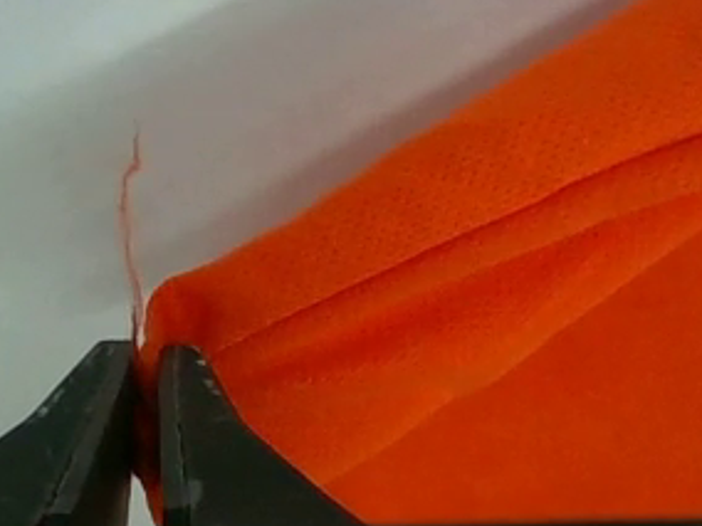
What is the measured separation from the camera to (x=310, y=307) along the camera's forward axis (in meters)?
0.179

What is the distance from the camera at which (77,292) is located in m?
0.221

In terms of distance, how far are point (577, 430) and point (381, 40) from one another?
93mm

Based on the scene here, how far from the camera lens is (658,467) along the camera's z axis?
0.222 m

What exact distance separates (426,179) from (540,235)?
0.024 metres

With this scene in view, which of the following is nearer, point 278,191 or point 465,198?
point 465,198

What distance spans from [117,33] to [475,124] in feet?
0.252

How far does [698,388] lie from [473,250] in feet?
0.217

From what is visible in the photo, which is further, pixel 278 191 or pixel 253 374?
pixel 278 191

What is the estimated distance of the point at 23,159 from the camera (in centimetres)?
20.9

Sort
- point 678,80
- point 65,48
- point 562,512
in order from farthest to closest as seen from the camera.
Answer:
point 562,512
point 65,48
point 678,80

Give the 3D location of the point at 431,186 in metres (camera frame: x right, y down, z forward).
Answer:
(0.013, -0.014, 0.176)

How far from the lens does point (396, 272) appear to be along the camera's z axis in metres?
0.180

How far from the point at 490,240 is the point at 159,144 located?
0.243 ft

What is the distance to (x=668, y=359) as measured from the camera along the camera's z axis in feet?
0.696

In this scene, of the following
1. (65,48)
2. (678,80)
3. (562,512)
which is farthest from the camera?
(562,512)

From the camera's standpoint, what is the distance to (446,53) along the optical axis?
0.644 ft

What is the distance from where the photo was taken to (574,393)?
0.214 metres

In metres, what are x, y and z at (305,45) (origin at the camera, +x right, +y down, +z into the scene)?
(-0.010, -0.044, 0.197)

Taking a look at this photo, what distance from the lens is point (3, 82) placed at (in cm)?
20.2

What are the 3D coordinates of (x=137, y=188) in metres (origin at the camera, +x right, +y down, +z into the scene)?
(-0.048, -0.017, 0.211)

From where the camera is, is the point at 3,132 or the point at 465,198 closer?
the point at 465,198

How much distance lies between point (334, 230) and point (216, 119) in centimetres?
4.4
